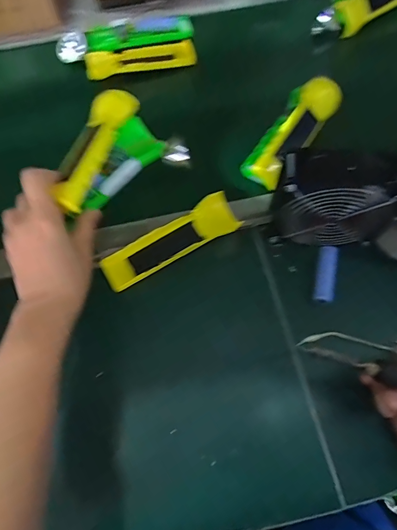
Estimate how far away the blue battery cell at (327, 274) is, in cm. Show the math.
Opposite edges: (328, 246), (323, 302)
True size ≈ 6.3 cm
Size in pixels = √((328 - 323)² + (302 - 246)²) = 56 px
Focal length ≈ 360 px
Depth = focal length · true size / size in pixels = 360 · 6.3 / 56 = 40.5 cm
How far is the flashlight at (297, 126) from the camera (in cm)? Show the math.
Opposite edges: (331, 78), (251, 181)
True size ≈ 16.6 cm
Size in pixels = √((331 - 251)² + (181 - 78)²) = 130 px
Depth = focal length · true size / size in pixels = 360 · 16.6 / 130 = 46.0 cm
